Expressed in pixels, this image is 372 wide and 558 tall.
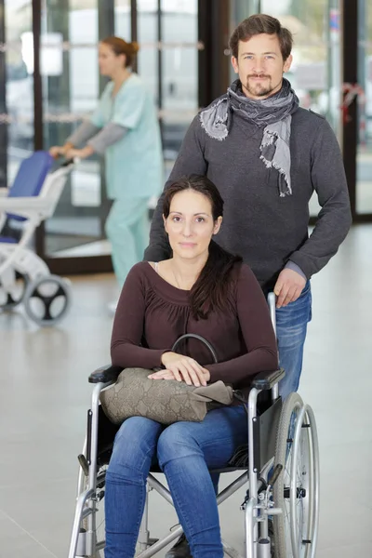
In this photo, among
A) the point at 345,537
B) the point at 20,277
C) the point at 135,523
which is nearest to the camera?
the point at 135,523

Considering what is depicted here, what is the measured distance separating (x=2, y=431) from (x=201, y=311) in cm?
212

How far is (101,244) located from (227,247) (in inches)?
267

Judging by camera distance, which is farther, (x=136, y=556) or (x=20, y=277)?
(x=20, y=277)

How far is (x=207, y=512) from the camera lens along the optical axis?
10.5ft

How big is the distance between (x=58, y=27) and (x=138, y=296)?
6.95 meters

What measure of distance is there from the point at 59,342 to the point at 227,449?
4.28 metres

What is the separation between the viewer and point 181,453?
3268mm

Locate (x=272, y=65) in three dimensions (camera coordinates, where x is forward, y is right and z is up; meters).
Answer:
(3.80, 0.21, 0.52)

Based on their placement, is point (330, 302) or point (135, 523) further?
point (330, 302)

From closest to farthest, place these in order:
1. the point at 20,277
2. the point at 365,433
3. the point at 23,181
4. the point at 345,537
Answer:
the point at 345,537, the point at 365,433, the point at 23,181, the point at 20,277

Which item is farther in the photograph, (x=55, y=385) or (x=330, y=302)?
(x=330, y=302)

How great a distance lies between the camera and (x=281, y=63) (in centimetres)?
383

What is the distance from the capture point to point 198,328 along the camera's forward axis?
11.7 feet

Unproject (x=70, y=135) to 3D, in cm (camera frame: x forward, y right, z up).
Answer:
(1047, -78, 97)

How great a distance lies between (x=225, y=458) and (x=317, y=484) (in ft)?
1.51

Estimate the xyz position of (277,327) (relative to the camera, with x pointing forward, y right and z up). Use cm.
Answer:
(396, 23, -12)

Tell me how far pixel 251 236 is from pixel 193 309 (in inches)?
17.4

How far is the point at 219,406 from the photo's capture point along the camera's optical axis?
11.5 ft

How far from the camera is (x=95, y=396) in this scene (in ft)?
11.1

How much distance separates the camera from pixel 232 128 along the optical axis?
12.8ft

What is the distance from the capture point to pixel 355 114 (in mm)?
14197

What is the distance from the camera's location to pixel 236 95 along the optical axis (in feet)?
12.7
